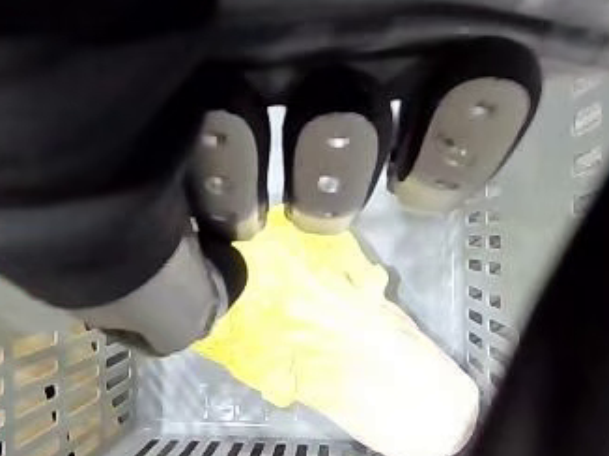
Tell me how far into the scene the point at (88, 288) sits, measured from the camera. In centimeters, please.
7.5

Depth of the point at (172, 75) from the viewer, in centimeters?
6.3

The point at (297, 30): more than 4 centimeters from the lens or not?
Yes

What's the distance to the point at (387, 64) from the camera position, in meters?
0.086

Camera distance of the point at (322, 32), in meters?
0.075

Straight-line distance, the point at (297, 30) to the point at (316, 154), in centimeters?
2.4

